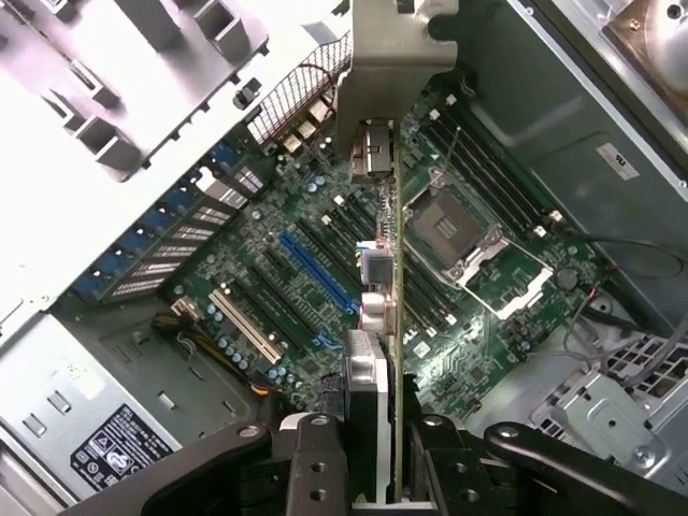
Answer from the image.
Taking depth into account, the spot at pixel [201, 401] and the spot at pixel [434, 364] are two hundred twelve millimetres apart.
The spot at pixel [63, 194] has a depth from the camera of four hundred twelve millimetres.
Of the spot at pixel [201, 401] and the spot at pixel [461, 476], the one nearer the lens is the spot at pixel [461, 476].
A string stretched from the spot at pixel [461, 476] to the spot at pixel [170, 500] would measure fifty-six millimetres.
In camera coordinates, the spot at pixel [260, 461] has a depth of ninety-six millimetres.
